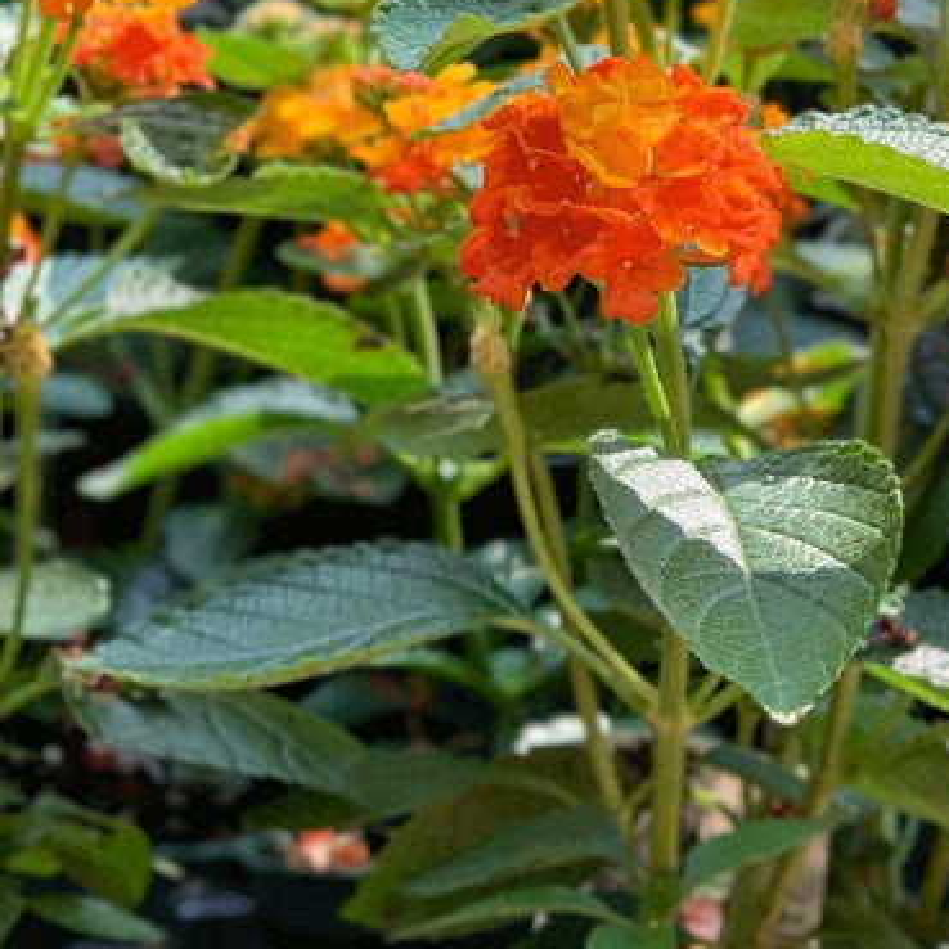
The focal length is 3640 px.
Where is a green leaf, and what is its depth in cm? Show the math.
Position in the image: (307, 615)
Edge pixels: (70, 667), (497, 579)
Span in the image = √((497 - 70)² + (667 - 579)²) = 436 px
True span ≈ 5.4 cm
Distance = focal length · true span / span in the image = 3640 · 5.4 / 436 = 45.1 cm
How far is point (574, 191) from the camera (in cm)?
40.4
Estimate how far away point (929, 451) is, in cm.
50.2
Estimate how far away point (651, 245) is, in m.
0.401
